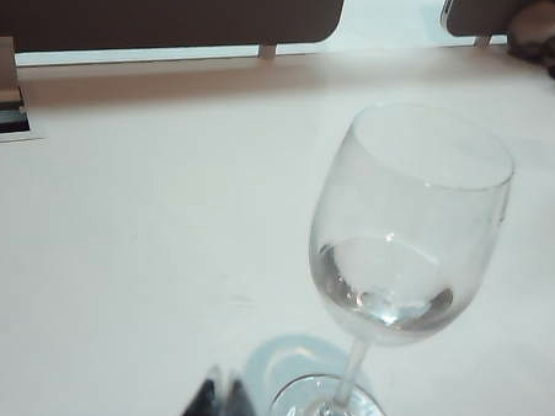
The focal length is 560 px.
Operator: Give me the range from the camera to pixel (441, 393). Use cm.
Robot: Roughly 37.4 cm from the viewpoint.
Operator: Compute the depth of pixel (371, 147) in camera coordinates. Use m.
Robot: About 0.232 m from the camera.
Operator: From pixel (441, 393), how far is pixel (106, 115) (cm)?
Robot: That's roughly 41.2 cm.
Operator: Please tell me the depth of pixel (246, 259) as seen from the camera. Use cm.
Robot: That's 44.3 cm.
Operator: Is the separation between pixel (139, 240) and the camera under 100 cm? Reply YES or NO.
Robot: YES
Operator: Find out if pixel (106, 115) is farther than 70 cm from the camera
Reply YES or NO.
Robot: NO
